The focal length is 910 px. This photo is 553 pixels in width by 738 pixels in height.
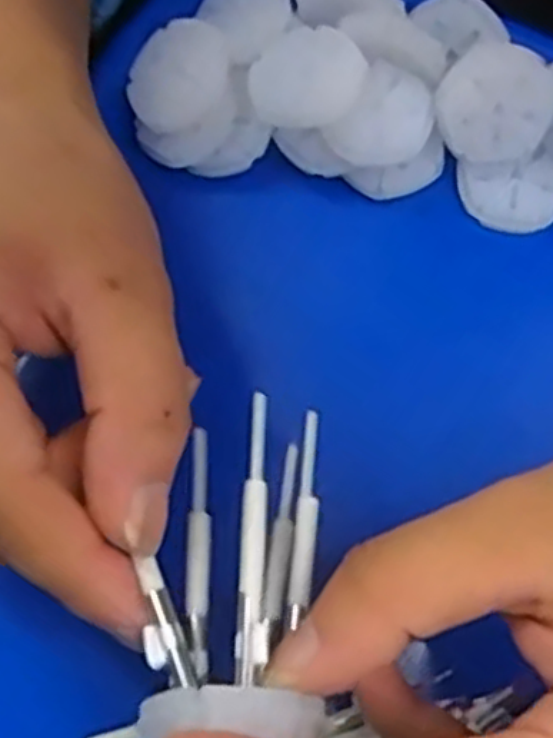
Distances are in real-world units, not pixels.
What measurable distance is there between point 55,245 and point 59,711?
143 mm

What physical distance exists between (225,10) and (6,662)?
8.87 inches

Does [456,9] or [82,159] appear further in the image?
[456,9]

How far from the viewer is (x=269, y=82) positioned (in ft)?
0.983

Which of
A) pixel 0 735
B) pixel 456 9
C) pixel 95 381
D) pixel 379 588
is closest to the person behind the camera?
pixel 379 588

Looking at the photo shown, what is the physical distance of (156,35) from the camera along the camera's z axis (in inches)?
12.19

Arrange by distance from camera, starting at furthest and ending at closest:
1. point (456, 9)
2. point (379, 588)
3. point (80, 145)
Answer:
point (456, 9)
point (80, 145)
point (379, 588)

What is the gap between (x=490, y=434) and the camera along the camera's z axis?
323 mm

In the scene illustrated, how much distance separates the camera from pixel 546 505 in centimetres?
19.0

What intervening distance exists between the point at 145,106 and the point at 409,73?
90 mm

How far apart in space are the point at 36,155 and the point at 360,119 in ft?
0.393

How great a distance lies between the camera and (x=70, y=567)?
193 millimetres

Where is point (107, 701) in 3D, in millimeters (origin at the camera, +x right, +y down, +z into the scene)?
(-48, 96, 268)

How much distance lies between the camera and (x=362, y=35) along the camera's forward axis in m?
0.301

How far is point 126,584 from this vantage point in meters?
0.198

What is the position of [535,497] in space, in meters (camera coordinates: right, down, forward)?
(0.055, 0.027, 0.191)

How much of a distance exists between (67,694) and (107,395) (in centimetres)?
11.8

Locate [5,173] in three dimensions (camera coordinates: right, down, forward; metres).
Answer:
(-0.062, -0.045, 0.209)

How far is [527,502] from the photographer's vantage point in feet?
0.623

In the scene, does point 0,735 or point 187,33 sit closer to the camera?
point 0,735

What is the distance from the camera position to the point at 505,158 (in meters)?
0.303

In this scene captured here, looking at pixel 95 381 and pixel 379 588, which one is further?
pixel 95 381
